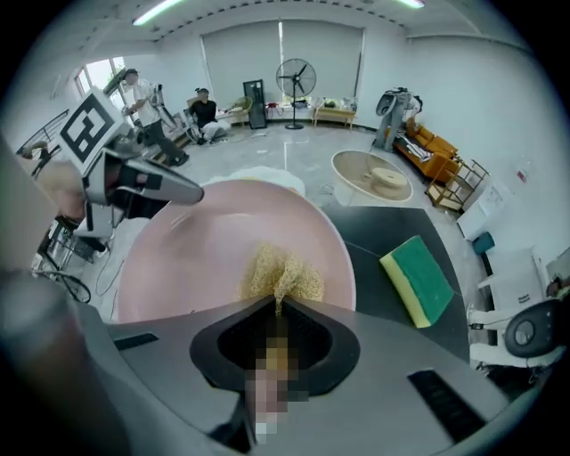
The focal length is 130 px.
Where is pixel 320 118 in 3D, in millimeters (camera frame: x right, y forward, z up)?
(817, 2519, 2531)

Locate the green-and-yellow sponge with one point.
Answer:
(418,279)

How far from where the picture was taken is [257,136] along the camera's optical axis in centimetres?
217.9

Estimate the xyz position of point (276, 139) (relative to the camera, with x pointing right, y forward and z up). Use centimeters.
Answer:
(-13.6, 206.5, 153.3)

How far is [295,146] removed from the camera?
187.5 centimetres

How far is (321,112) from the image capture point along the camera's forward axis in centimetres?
211.3

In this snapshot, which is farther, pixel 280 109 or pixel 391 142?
pixel 280 109

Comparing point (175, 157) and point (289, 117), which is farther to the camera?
point (289, 117)

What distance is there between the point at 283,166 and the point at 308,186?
469 millimetres

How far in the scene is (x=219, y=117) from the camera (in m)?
2.46

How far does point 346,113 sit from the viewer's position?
205.7 centimetres

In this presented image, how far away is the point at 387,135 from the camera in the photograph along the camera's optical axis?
5.744ft

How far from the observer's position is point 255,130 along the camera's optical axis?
7.892ft

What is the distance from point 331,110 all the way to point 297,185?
2.41 meters

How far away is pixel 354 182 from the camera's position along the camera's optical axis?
104.7cm

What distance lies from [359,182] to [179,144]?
340.8 centimetres

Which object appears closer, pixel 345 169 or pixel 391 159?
pixel 345 169

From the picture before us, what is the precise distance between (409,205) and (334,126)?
2587mm
